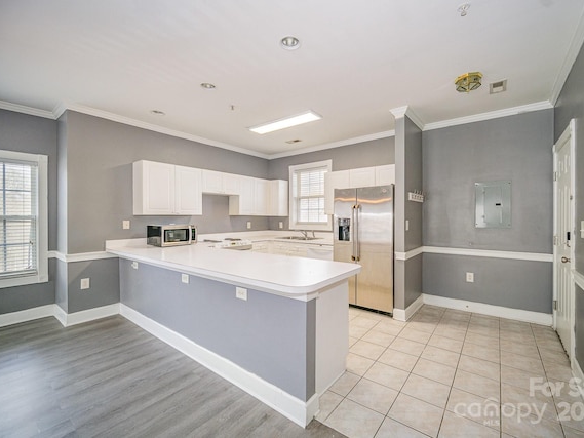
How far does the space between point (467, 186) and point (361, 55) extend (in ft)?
8.13

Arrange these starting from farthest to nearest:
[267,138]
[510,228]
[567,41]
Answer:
[267,138], [510,228], [567,41]

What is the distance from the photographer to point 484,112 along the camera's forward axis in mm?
3394

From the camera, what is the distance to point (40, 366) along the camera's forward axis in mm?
2541

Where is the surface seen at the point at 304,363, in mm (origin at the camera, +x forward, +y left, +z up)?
(1742, -85, -927)

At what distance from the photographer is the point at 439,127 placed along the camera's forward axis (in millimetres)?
3809

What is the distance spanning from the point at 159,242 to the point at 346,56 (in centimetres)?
320

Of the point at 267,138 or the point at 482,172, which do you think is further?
the point at 267,138

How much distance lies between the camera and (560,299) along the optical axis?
2738 millimetres

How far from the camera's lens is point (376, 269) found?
11.9 ft

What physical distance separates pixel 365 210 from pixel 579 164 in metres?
2.13

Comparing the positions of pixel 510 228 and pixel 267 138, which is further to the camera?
pixel 267 138

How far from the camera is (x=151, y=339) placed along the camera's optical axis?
3034 mm

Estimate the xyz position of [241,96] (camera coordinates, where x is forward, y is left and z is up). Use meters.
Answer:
(3.09, 0.55, 1.37)

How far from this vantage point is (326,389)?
2.07 m

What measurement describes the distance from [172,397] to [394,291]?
265 centimetres

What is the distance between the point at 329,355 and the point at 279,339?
46 cm

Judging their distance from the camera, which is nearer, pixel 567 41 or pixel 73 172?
pixel 567 41

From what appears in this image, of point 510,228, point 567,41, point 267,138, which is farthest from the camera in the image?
point 267,138

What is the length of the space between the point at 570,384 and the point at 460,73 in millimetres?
2767

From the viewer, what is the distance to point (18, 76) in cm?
276

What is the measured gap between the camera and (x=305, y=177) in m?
5.50

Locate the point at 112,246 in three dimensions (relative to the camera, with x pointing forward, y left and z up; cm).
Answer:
(376, 237, -37)
